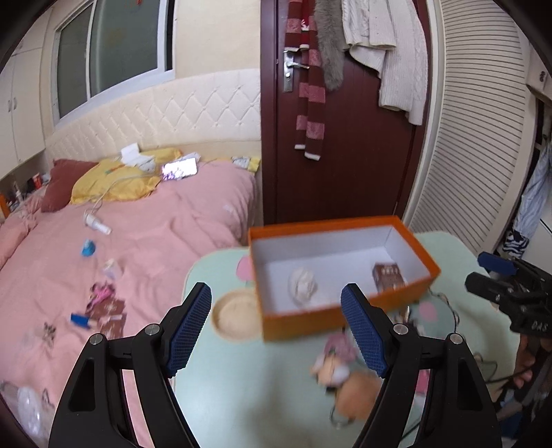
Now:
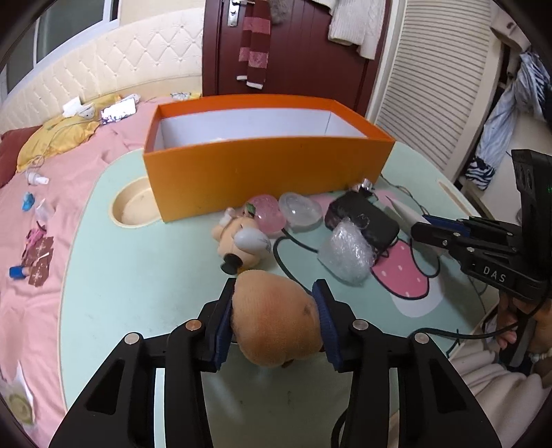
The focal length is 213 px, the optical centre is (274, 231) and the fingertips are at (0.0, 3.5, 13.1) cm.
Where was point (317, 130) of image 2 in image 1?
[378, 242]
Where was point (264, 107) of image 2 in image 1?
[336, 230]
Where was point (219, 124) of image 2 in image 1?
[300, 246]
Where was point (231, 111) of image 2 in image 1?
[310, 235]
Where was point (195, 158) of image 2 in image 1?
[302, 319]
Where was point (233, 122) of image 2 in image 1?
[313, 245]
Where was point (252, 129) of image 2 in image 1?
[328, 249]
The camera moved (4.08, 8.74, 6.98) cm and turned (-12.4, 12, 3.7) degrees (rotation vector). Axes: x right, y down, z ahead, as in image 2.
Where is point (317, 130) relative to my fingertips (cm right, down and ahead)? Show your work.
In image 1: (378, 242)
Lens distortion: too large to triangulate
Depth: about 29.2 cm
Right of the camera: about 6.5 cm
Down from the camera: about -15.2 cm
Offset = (right, down, depth) - fingertips = (6.5, -15.2, 29.2) - (0.0, 3.5, 13.1) = (6.5, -18.7, 16.1) cm
Between the fingers? no
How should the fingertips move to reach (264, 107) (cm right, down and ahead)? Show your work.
In image 1: (336, 230)
Lens distortion: too large to triangulate
Depth: about 23.9 cm
Right of the camera: about -1.2 cm
Down from the camera: about -15.9 cm
Offset = (right, down, depth) - fingertips = (-1.2, -15.9, 23.9) - (0.0, 3.5, 13.1) = (-1.2, -19.4, 10.8) cm
Between the fingers? no
